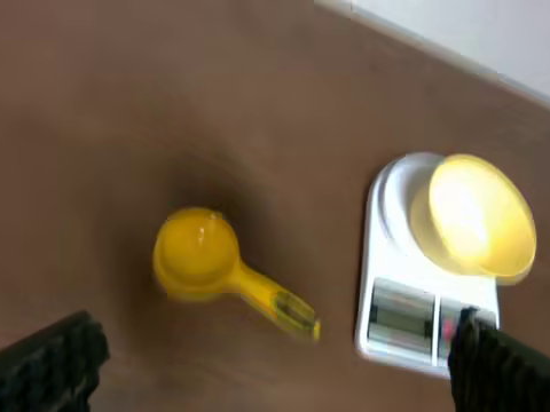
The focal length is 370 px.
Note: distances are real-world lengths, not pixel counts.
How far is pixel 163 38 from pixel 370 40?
0.293 metres

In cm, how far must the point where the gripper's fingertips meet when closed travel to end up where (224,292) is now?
21.4

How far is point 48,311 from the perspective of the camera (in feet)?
0.854

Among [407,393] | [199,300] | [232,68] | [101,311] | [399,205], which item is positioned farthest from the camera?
[232,68]

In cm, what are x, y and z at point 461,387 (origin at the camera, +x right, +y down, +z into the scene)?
(4.8, 4.7, 9.5)

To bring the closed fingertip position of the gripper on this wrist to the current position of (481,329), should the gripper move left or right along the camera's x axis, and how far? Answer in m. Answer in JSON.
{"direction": "right", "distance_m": 0.048}

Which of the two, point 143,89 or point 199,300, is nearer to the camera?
point 199,300

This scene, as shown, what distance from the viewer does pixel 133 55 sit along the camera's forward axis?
1.243 feet

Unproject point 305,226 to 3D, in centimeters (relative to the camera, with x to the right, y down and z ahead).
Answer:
(2.9, 1.9, 36.1)

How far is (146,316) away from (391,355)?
20.6 cm

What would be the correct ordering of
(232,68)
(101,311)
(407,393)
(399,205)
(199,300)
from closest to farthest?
(101,311) → (199,300) → (407,393) → (399,205) → (232,68)

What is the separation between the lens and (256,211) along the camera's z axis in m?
0.349

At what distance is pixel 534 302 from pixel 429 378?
0.186 m

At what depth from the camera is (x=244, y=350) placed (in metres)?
0.293

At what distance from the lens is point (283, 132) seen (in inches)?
15.82

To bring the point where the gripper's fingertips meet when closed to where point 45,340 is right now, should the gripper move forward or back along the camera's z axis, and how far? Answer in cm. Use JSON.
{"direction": "back", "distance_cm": 1.9}

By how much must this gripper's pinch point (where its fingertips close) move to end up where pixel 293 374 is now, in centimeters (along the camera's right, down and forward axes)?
(1.5, 10.2, 20.2)

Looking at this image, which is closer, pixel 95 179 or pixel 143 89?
pixel 95 179

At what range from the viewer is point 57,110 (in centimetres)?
32.6

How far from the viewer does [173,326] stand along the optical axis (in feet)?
0.928

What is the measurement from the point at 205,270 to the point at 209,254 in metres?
0.013

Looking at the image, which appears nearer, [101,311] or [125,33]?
[101,311]

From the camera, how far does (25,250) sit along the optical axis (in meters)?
0.272

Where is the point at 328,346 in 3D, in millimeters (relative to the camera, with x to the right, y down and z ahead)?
(46, 120, 317)

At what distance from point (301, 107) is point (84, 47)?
0.230 m

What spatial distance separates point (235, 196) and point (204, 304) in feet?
0.341

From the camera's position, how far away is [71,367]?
0.086m
